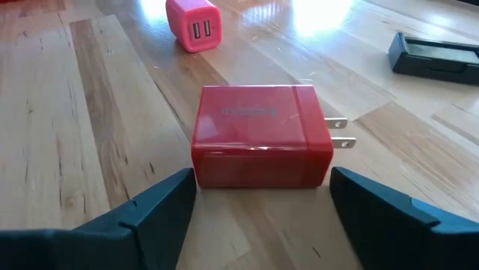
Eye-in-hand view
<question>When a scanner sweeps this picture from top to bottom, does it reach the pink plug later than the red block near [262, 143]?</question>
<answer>No</answer>
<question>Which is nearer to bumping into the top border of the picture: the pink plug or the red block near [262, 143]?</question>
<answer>The pink plug</answer>
